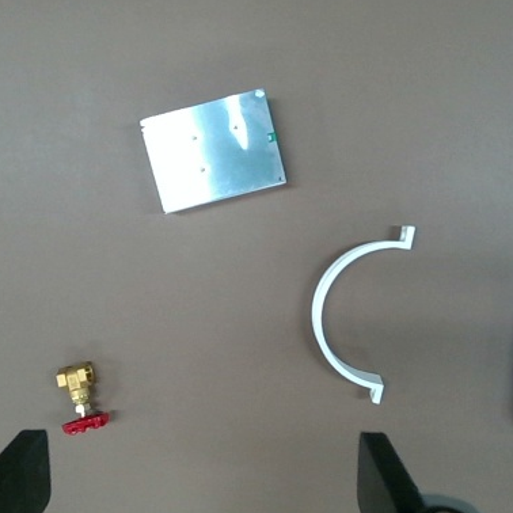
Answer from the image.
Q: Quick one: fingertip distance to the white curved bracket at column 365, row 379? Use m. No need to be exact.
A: The fingertips are 0.45 meters from the white curved bracket at column 365, row 379.
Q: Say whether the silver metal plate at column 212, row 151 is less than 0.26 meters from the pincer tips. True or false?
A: False.
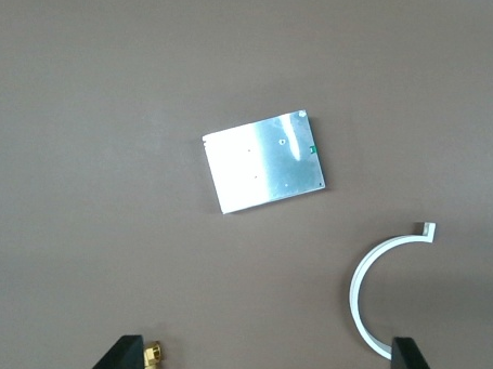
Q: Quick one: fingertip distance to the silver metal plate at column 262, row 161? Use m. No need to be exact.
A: The fingertips are 0.37 meters from the silver metal plate at column 262, row 161.
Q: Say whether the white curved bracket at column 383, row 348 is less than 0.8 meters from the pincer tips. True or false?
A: True.
